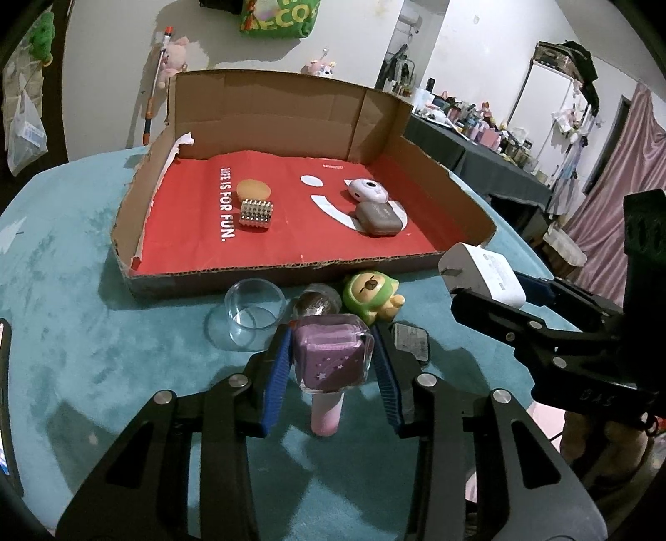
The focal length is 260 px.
the white charger at pixel [483, 272] distance from viewpoint: 12.6 cm
the silvery ball at pixel [316, 306] distance to camera: 17.5 cm
farthest of the cardboard tray at pixel [291, 108] and pixel [247, 413]: the cardboard tray at pixel [291, 108]
deeper of the pink handle at pixel [326, 416] and the green-hooded figurine at pixel [372, 293]: the green-hooded figurine
depth at pixel [185, 129]: 28.2 cm
